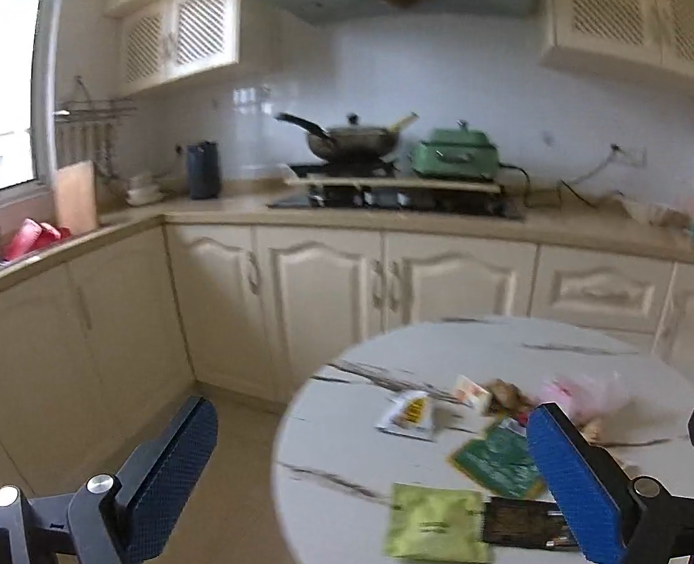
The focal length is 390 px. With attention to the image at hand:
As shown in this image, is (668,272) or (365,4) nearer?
(668,272)

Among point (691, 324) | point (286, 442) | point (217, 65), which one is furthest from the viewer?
point (217, 65)

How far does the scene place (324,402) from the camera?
14.88 inches

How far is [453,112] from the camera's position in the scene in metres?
1.542

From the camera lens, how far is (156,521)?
0.071 m

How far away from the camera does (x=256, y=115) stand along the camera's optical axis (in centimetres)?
182.4

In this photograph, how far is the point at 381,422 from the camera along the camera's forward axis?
0.344 metres

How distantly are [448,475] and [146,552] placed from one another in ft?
0.852

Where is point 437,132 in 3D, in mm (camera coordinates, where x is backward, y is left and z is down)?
(-1139, -267, -453)

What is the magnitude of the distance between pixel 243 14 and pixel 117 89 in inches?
31.94

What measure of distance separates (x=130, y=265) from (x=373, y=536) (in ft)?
4.369

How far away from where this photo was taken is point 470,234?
1.103 m

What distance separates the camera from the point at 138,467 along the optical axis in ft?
0.250

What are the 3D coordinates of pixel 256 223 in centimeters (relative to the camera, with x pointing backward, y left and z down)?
(-131.6, 30.3, -19.5)

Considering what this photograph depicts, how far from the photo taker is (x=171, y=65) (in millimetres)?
1554

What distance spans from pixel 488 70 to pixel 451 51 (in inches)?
6.82

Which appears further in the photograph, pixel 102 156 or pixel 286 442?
pixel 102 156
